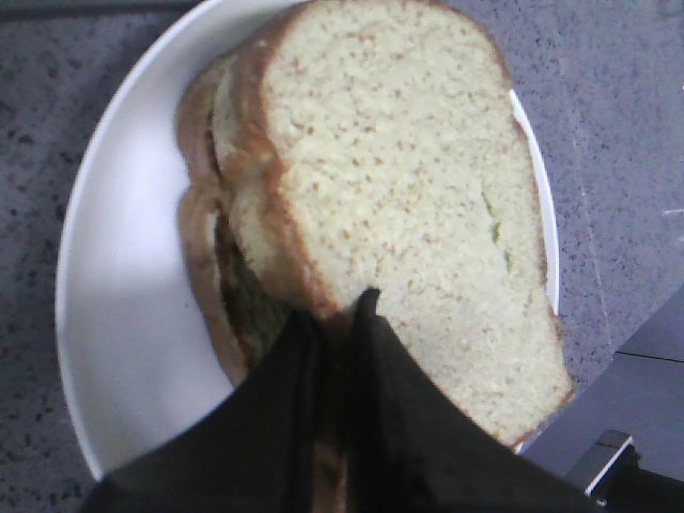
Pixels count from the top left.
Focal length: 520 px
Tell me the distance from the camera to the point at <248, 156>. The depth is 11.5 cm.
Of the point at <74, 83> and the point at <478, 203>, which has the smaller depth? Pretty sure it's the point at <74, 83>.
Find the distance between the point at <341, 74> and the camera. It's about 12.7 cm away.
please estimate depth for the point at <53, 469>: Approximately 12.1 cm.
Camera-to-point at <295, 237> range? The point at <295, 237> sits about 11.4 cm away.
